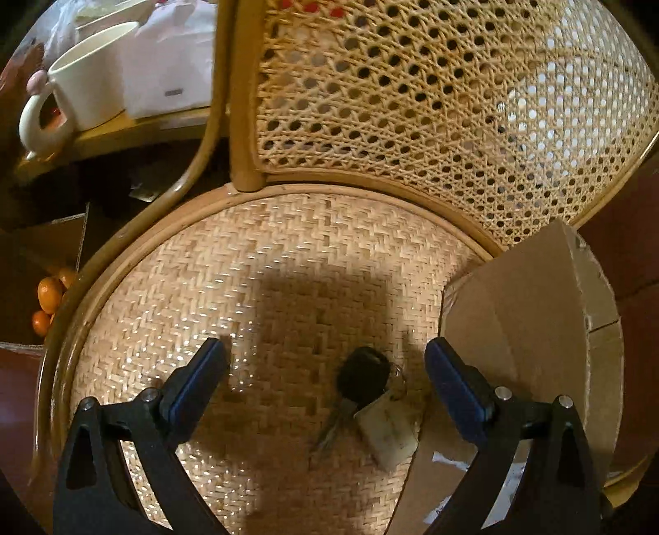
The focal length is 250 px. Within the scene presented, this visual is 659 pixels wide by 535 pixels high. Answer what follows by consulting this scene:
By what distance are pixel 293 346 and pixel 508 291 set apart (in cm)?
12.4

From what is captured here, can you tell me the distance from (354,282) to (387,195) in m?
0.092

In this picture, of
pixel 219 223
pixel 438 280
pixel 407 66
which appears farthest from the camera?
pixel 438 280

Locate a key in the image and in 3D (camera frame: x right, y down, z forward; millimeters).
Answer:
(363, 379), at (21, 63, 134)

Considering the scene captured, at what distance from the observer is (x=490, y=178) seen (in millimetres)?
168

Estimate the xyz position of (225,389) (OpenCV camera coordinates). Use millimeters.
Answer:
(-52, 62, 114)

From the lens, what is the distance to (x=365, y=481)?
0.111 m

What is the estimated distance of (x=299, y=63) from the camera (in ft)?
0.326

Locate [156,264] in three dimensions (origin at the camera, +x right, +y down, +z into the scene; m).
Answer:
(-0.103, -0.003, 0.131)

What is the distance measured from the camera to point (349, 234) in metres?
0.177

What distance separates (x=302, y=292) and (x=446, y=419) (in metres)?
0.116

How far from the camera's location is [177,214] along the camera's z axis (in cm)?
14.6

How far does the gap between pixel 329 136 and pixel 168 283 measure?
0.133m

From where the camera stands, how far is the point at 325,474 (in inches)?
4.26

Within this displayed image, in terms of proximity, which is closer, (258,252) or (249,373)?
(249,373)

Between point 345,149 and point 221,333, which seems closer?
point 221,333

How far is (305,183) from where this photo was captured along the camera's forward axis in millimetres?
187

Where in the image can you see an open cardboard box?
(536, 313)

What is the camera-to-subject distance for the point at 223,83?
0.103 m
